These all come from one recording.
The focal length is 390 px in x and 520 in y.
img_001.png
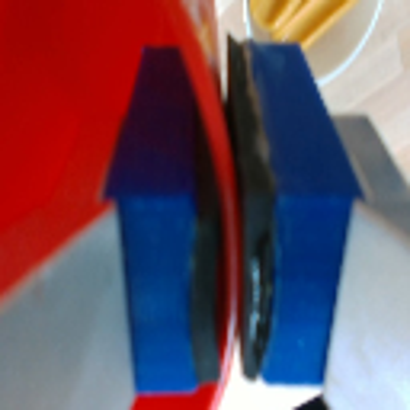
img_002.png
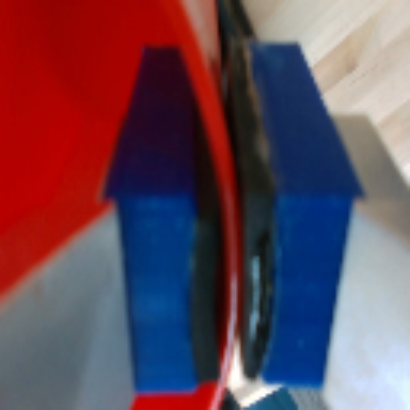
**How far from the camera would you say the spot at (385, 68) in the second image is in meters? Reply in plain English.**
I'd say 0.497m.

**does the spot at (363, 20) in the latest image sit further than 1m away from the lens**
No

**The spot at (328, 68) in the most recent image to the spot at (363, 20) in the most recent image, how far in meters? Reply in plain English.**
Straight line: 0.055m.

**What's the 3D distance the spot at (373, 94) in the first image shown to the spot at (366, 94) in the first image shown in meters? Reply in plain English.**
approx 0.007m

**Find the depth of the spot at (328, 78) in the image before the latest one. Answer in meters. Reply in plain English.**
I'd say 0.331m.

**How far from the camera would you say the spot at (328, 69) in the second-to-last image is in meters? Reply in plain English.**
About 0.329m from the camera.

